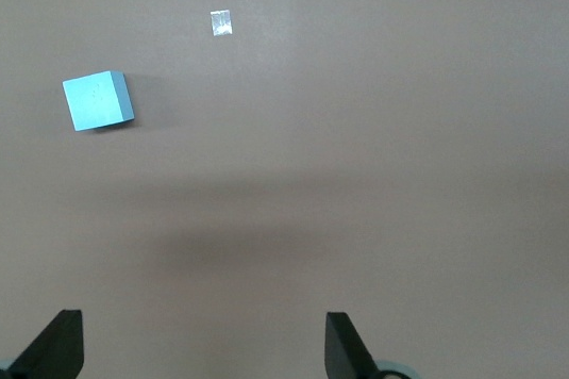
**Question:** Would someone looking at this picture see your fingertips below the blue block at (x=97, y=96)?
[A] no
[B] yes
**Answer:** B

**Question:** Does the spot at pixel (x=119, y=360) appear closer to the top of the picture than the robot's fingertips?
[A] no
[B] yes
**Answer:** A

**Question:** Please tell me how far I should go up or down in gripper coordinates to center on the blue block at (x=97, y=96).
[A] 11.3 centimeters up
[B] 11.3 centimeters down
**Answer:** A

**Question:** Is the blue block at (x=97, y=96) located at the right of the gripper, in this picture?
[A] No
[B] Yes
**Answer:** A

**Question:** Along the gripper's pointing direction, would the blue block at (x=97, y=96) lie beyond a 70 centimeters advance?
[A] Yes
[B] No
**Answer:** B

